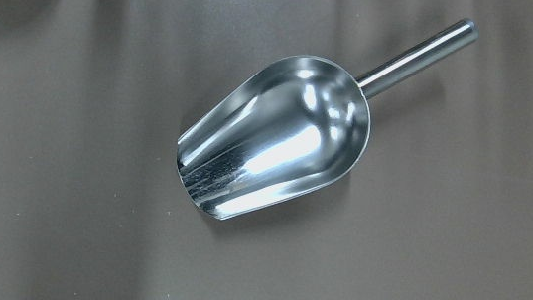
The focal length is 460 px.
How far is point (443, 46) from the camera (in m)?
0.328
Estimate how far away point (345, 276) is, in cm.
35.8
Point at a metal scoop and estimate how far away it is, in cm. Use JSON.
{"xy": [275, 140], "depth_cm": 34.2}
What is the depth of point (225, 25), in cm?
37.5
